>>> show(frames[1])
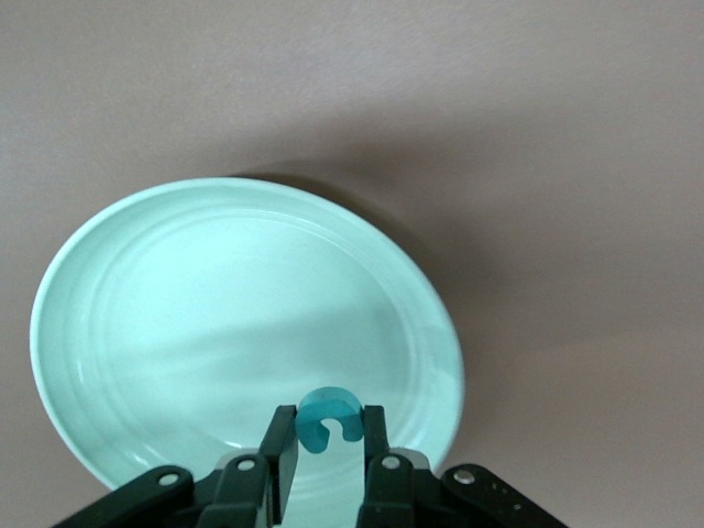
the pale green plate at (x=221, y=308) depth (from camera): 0.203 m.
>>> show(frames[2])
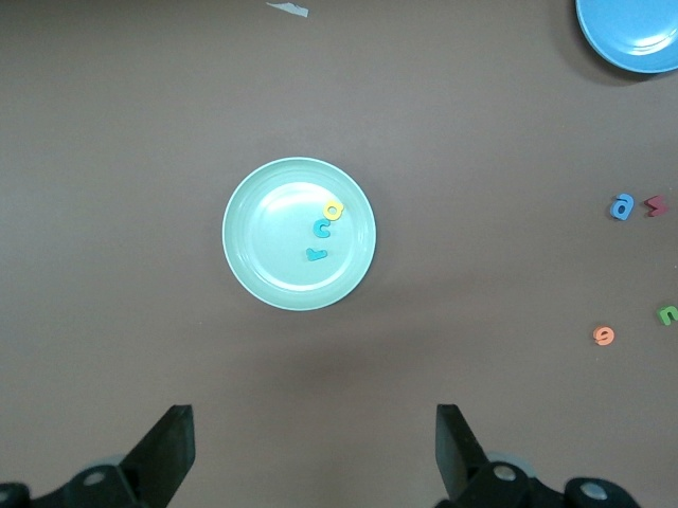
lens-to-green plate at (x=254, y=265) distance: 0.548 m.
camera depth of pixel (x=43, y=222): 0.548 m.
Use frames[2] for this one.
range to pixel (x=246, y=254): 0.544 m.
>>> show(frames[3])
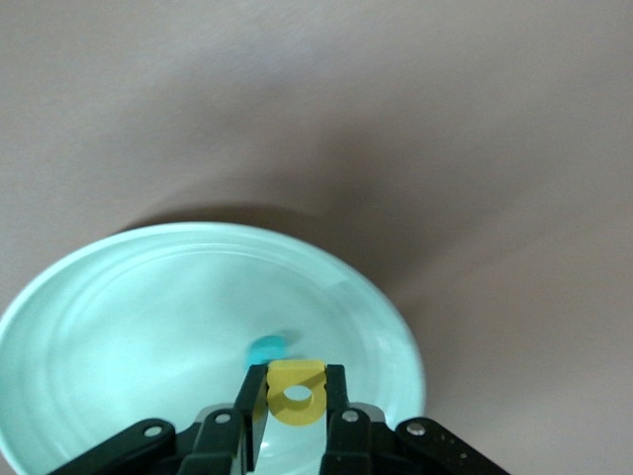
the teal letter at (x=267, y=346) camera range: 0.185 m.
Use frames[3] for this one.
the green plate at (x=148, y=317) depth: 0.179 m.
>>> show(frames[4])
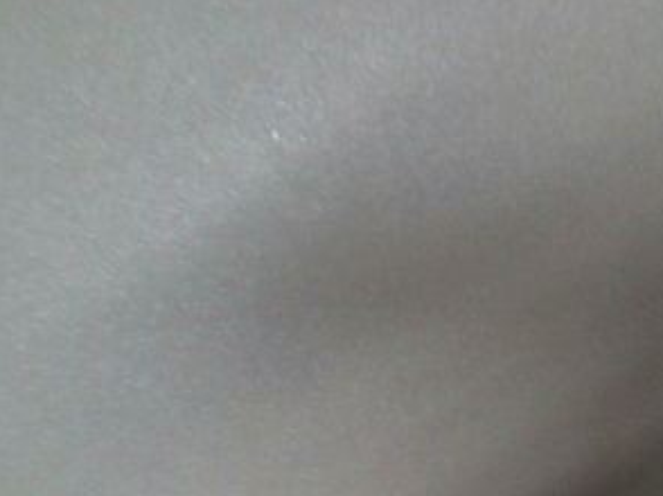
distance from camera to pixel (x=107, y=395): 0.153 m.
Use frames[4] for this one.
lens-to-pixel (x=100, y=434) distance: 0.154 m.
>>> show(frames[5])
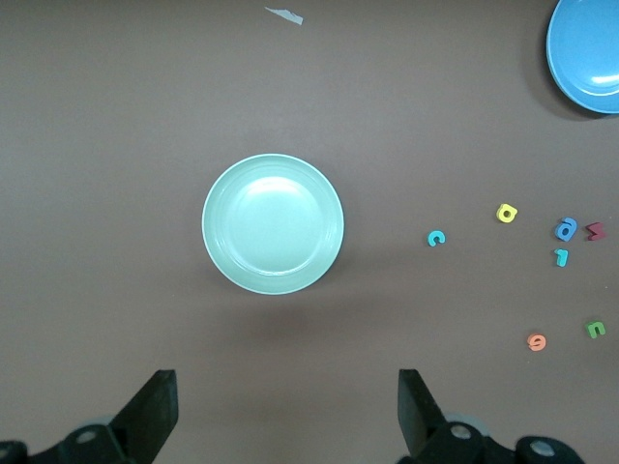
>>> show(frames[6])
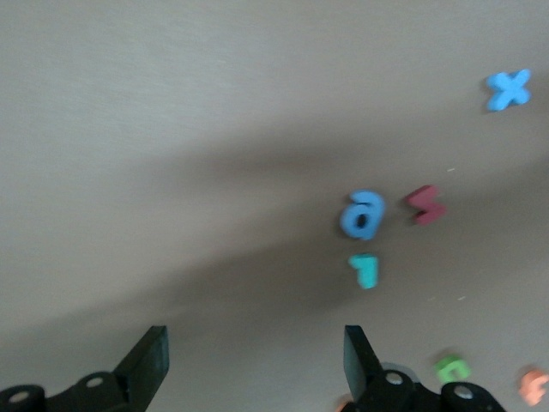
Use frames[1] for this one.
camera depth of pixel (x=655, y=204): 0.184 m.
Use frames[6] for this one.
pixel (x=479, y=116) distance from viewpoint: 0.233 m.
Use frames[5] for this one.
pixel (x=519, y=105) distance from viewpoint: 0.537 m.
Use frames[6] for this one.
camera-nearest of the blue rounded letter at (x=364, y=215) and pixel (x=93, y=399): Pixel (x=93, y=399).
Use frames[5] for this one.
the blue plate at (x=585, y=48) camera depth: 0.527 m.
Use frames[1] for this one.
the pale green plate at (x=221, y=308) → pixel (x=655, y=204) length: 0.201 m.
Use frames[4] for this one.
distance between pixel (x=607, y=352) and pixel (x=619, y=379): 0.005 m.
